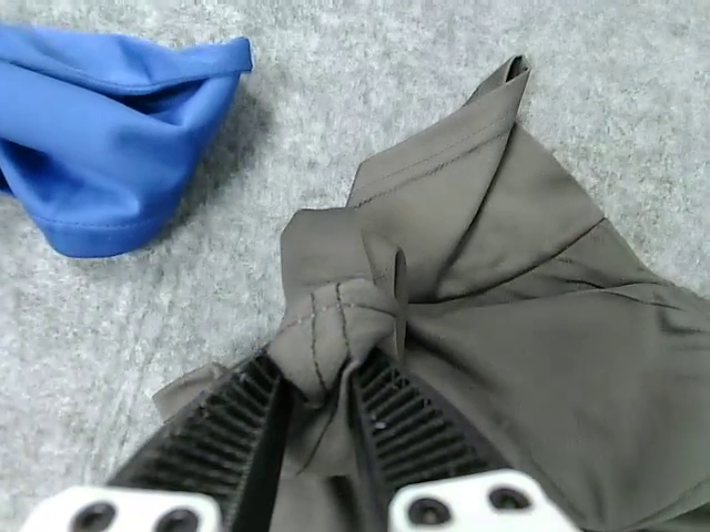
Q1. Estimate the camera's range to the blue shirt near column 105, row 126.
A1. approximately 17.9 cm

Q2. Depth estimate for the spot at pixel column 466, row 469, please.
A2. approximately 8.3 cm

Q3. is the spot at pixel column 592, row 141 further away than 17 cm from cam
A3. yes

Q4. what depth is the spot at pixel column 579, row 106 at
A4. approximately 24.0 cm

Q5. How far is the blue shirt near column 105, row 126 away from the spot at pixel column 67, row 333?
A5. approximately 9.3 cm

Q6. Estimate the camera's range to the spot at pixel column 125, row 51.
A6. approximately 19.7 cm

